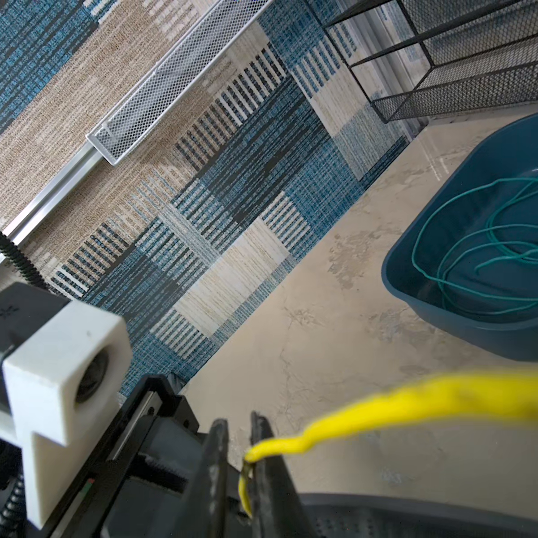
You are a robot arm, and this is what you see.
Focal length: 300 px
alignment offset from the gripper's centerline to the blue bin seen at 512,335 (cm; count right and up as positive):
(+19.7, -5.1)
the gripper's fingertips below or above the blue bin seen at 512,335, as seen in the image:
below
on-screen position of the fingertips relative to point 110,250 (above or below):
below
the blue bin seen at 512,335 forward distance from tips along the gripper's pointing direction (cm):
10.8
